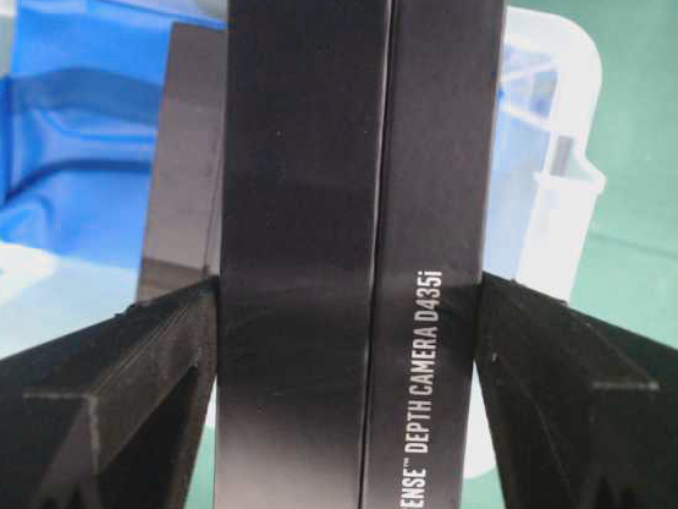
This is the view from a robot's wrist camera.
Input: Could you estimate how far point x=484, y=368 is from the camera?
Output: 13.7 cm
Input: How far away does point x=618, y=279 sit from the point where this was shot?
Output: 47.3 cm
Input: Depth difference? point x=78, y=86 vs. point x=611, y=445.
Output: 37.0 cm
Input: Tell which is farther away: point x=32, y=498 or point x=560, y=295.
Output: point x=560, y=295
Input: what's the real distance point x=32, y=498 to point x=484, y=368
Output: 8.1 cm
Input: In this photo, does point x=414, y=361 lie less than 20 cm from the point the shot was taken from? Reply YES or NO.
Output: YES
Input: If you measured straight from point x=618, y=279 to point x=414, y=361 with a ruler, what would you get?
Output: 36.4 cm
